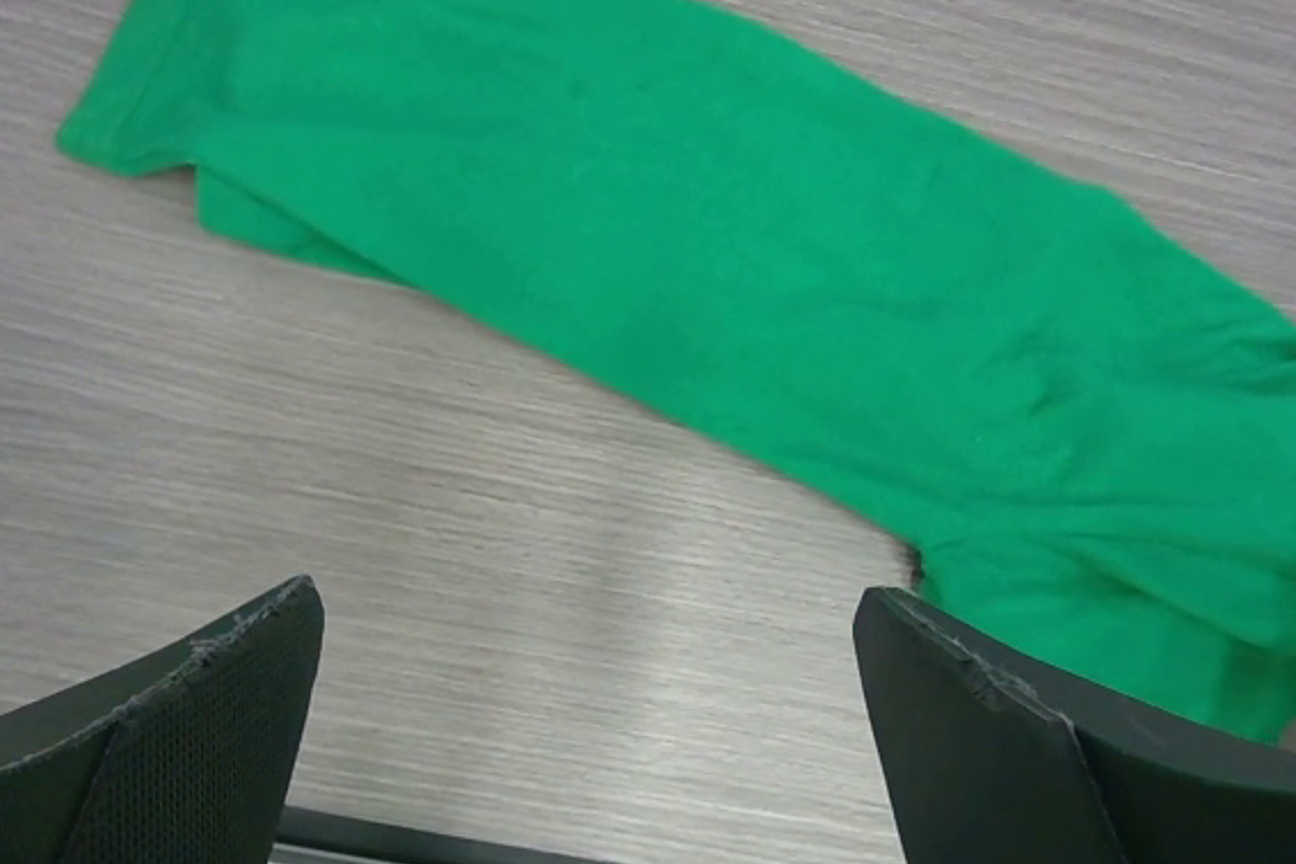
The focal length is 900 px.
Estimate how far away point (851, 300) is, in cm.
36.2
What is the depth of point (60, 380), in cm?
33.2
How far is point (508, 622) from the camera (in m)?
0.345
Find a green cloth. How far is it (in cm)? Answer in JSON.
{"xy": [942, 330], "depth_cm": 36.5}
